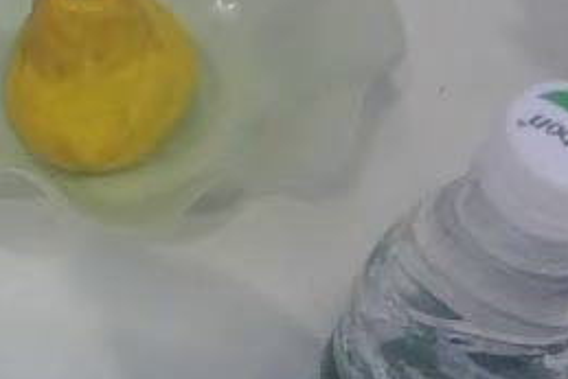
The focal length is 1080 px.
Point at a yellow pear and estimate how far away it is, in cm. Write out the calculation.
Location: (97, 75)
Endpoints: (16, 40), (185, 113)
Span in the image = √((185 − 16)² + (113 − 40)²) = 184 px
True span ≈ 6.8 cm
Depth = focal length × true span / span in the image = 1080 × 6.8 / 184 = 39.9 cm
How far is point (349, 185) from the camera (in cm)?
43.5
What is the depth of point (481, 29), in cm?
49.5
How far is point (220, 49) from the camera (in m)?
0.465
